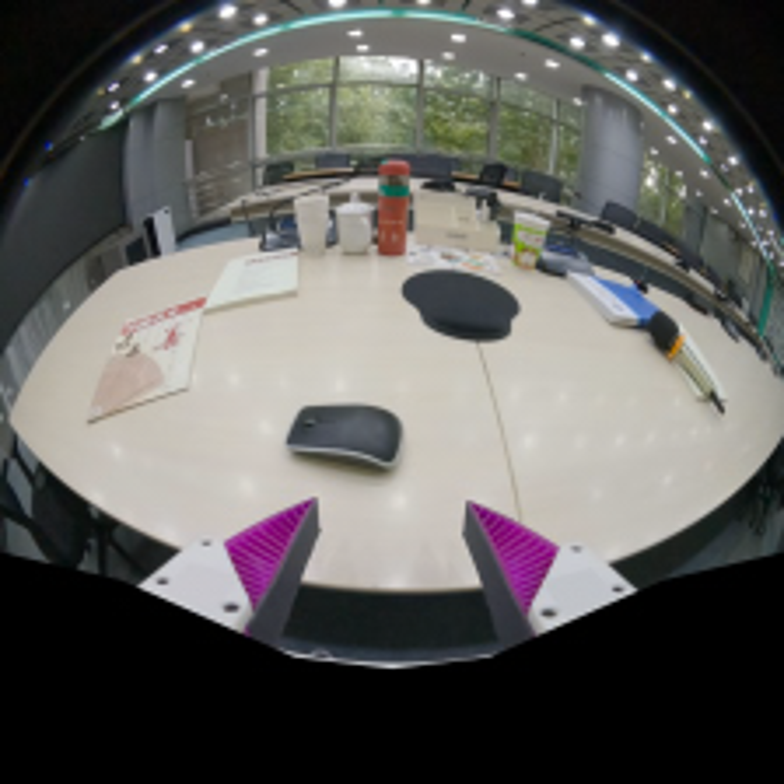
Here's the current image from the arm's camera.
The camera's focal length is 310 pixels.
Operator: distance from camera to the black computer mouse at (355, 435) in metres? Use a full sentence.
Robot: The depth of the black computer mouse at (355, 435) is 0.268 metres.
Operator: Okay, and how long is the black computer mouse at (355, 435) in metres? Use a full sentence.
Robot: Based on the photo, the length of the black computer mouse at (355, 435) is estimated at 0.101 metres.
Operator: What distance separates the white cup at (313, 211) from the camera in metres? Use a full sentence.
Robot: The white cup at (313, 211) sits 0.557 metres from the camera.
